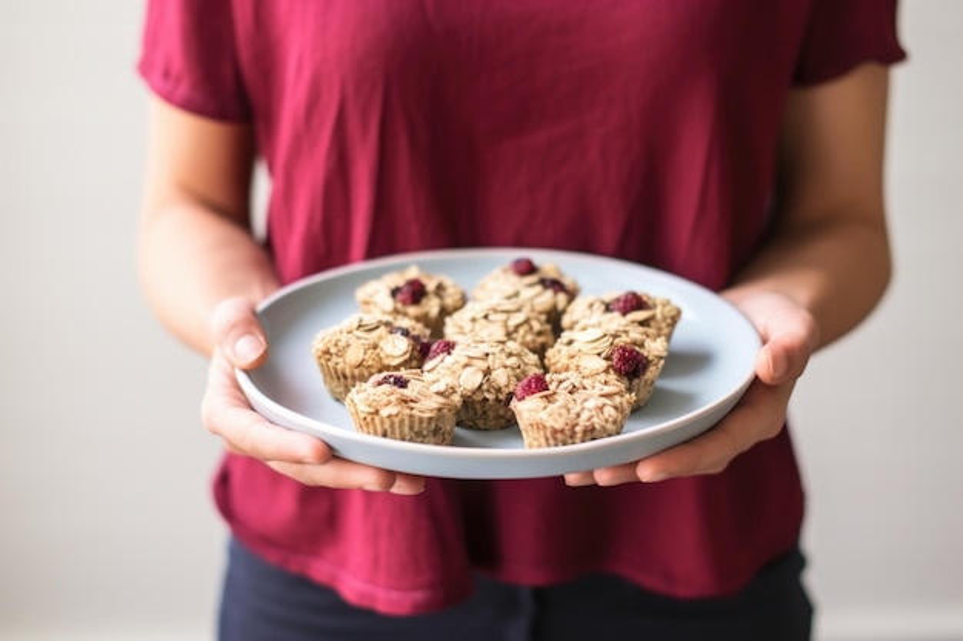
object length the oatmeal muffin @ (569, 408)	0.060 m
